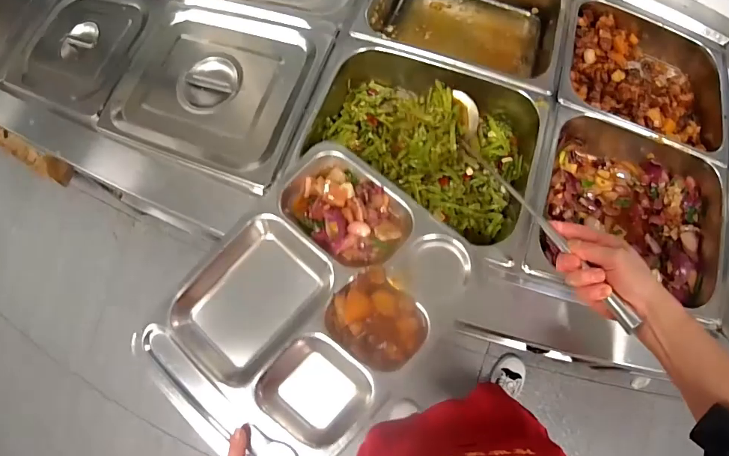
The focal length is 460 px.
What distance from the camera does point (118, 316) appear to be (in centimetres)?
149.7

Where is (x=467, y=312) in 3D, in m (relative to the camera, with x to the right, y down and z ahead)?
(0.123, 0.105, 0.545)

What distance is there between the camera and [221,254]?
55.7 cm

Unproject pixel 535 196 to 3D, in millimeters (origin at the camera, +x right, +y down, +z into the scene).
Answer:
(224, -38, 573)

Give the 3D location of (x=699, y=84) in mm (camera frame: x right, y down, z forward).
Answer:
(662, -262, 697)

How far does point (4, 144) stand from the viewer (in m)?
1.398

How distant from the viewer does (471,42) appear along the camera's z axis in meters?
0.752

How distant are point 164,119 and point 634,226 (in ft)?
2.535

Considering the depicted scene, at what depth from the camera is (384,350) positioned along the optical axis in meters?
0.504

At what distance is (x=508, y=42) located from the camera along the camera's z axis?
29.83 inches

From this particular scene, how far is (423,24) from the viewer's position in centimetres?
76.9

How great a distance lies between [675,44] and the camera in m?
0.693

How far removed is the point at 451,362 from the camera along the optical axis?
124.7cm
